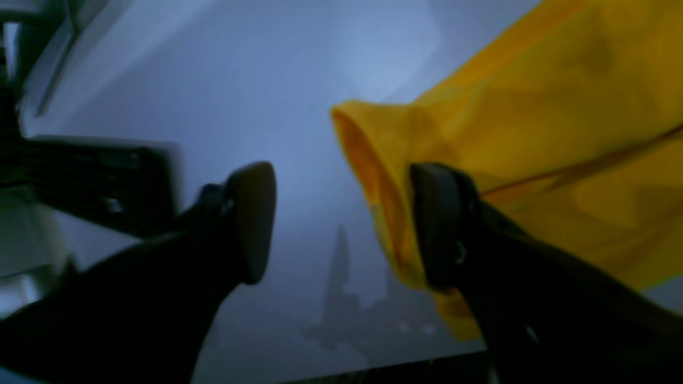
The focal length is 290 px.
nearer the camera? the spot at (521, 21) or the spot at (268, 109)
spot at (521, 21)

What's the distance from my viewpoint to the spot at (601, 108) in inches? A rough figure will do. Leave out the unit.
5

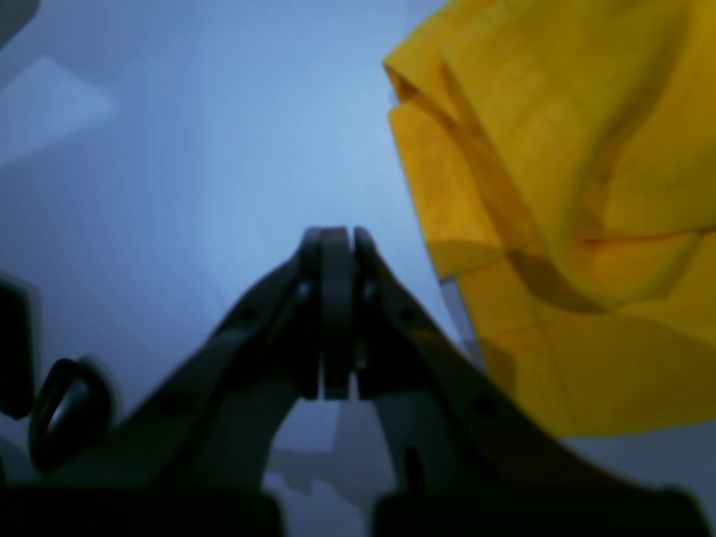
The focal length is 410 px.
nearer the camera? the spot at (240, 39) or the spot at (185, 226)
spot at (240, 39)

What's the distance from my viewpoint to the spot at (69, 188) in inches? A rough figure will do. Leave out the unit.
11

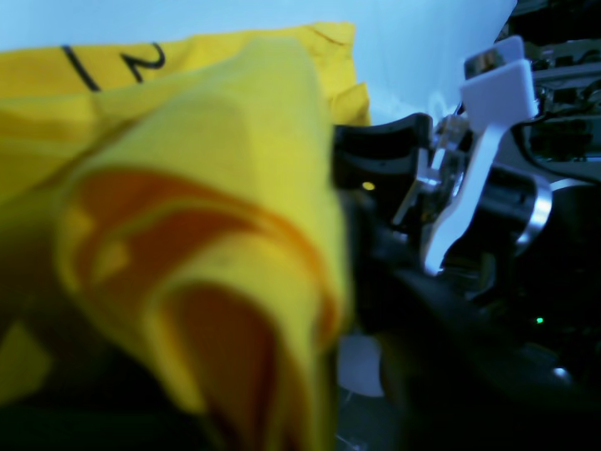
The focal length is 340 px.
nearer the camera? the spot at (477, 165) or the spot at (77, 79)
spot at (77, 79)

What's the distance from my viewpoint to the spot at (1, 31) in inches? A rough figure will do. Leave out the unit.
5

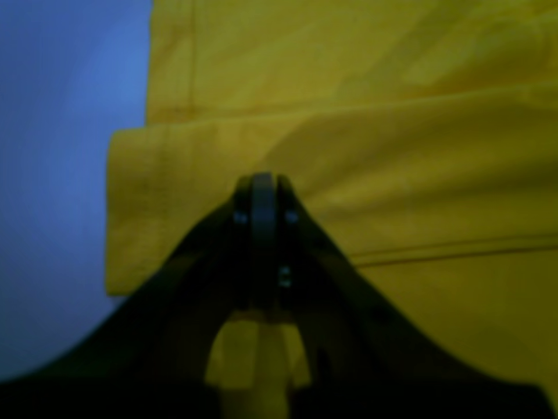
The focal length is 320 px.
What's the distance from my viewpoint to the spot at (93, 148) in inches? A rough figure will do. Leave out the unit.
6

